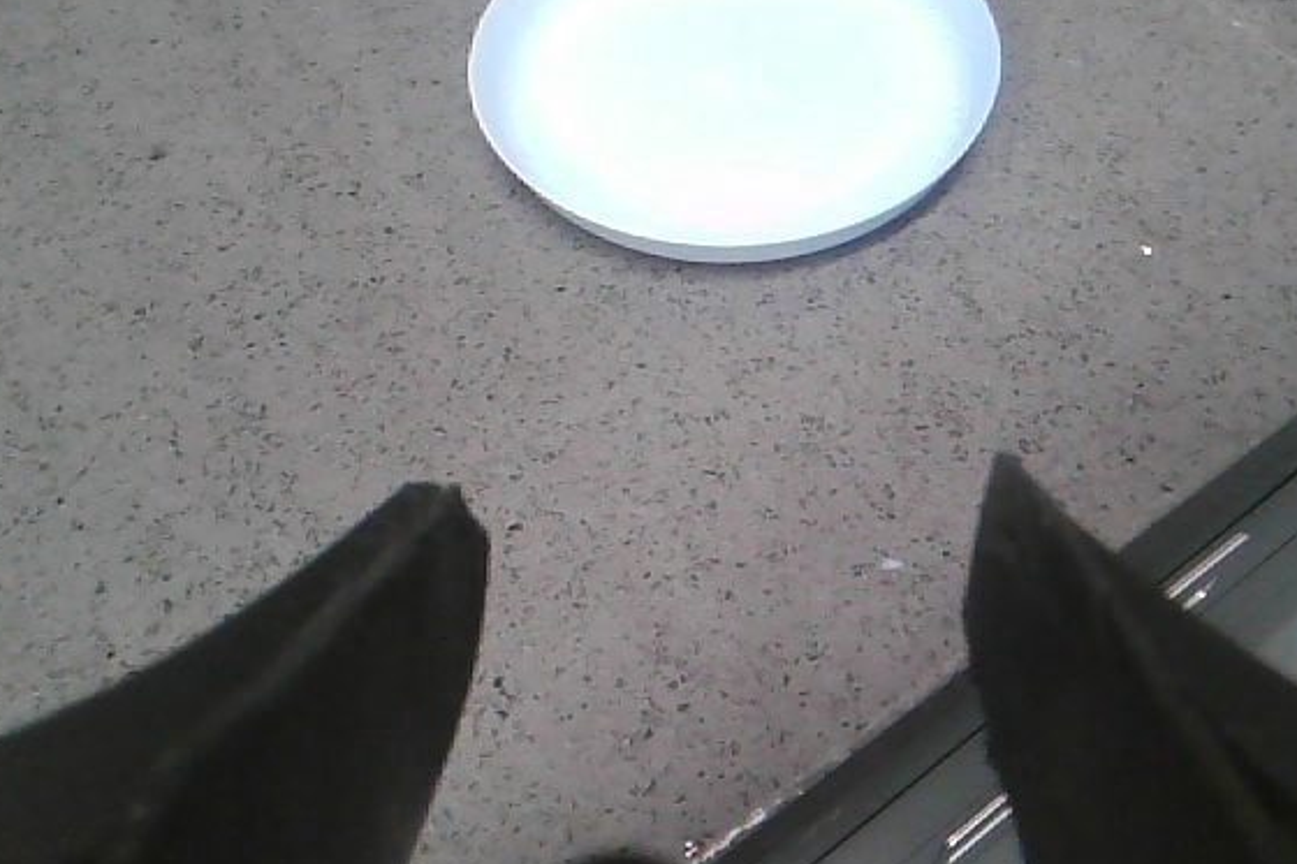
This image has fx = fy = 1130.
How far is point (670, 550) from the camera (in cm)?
30.2
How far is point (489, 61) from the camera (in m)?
0.401
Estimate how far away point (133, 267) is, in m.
0.368
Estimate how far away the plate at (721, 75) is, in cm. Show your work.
Physical span ≈ 18.1 cm
Edge pixels: (469, 76), (999, 76)
Span in the image = 999 - 469 = 530 px
Depth = focal length * physical span / span in the image = 1130 * 18.1 / 530 = 38.6 cm
